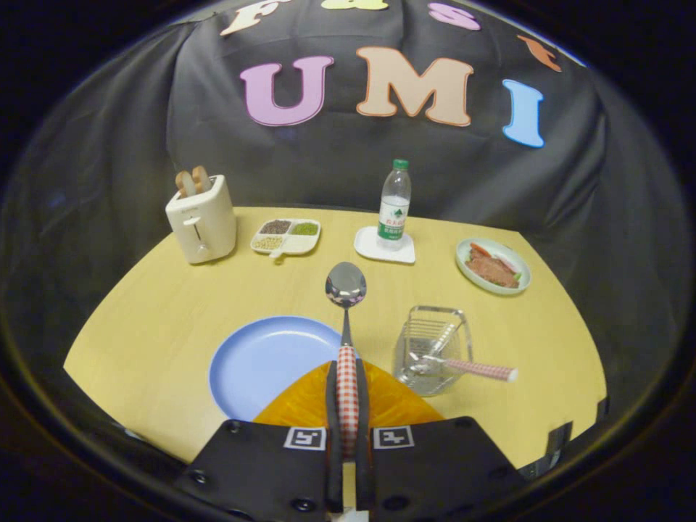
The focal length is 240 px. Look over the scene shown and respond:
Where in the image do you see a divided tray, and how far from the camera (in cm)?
(286, 237), 55.6 cm

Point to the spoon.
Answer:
(346, 319)

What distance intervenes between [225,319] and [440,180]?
29.37 inches

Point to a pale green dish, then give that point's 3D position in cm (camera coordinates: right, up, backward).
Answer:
(493,266), at (32.3, -1.0, -45.8)

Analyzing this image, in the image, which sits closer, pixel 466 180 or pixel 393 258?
pixel 393 258

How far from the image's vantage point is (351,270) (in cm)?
21.9

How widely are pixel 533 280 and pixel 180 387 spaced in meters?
0.776

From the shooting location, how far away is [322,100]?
22.25 inches

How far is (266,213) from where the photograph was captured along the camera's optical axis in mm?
714

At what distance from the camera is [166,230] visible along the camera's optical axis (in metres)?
0.808

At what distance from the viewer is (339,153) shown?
68.4cm

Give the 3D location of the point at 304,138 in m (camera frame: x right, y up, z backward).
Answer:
(-0.138, 0.452, -0.657)

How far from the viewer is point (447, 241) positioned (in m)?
0.614

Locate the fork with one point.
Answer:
(460, 367)

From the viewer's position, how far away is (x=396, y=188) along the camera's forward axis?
1.508ft

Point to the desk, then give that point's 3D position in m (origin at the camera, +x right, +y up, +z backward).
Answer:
(156, 326), at (-0.366, -0.138, -0.326)

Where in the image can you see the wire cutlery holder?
(433, 348)

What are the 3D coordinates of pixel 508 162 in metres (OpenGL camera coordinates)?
(0.542, 0.395, -0.603)

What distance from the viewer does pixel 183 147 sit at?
64.4 centimetres

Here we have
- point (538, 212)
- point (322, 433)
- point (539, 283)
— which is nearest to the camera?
point (322, 433)

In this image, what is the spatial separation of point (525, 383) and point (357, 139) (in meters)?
0.808

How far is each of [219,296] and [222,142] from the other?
0.642 meters

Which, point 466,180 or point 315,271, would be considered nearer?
point 315,271
